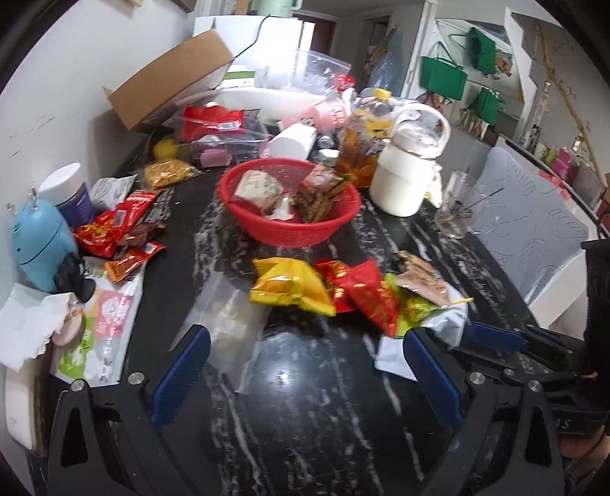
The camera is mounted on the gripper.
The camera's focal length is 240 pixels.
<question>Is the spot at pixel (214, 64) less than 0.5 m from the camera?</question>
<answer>Yep.</answer>
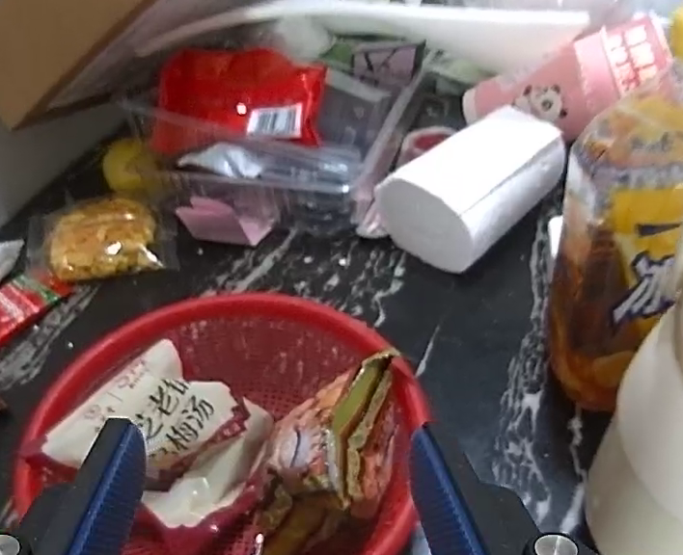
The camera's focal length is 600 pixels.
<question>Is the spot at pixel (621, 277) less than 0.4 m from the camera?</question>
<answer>Yep.</answer>
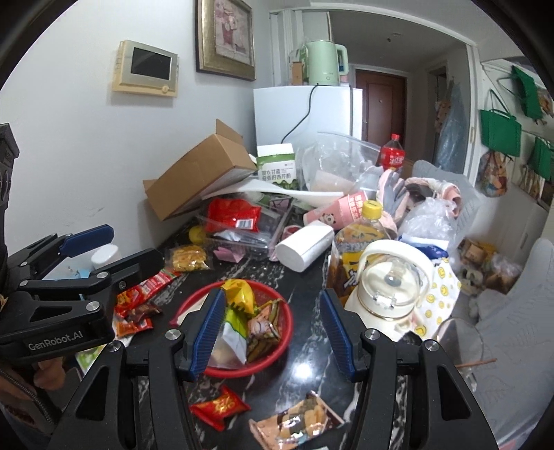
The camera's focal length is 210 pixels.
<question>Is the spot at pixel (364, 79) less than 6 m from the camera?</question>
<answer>Yep.</answer>
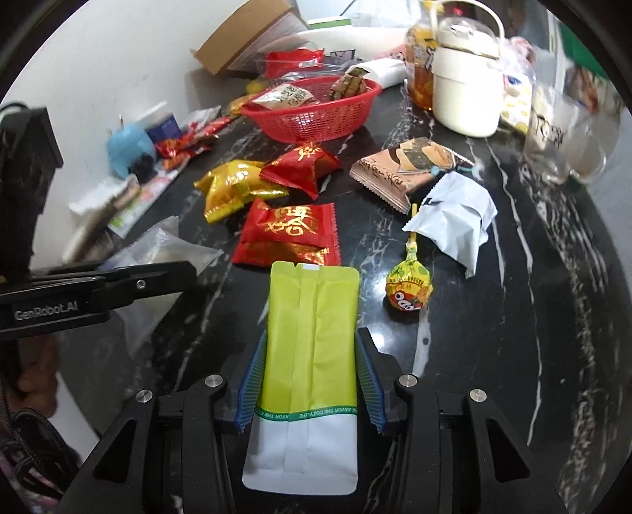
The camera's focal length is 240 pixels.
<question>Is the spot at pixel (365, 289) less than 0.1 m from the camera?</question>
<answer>Nope.</answer>
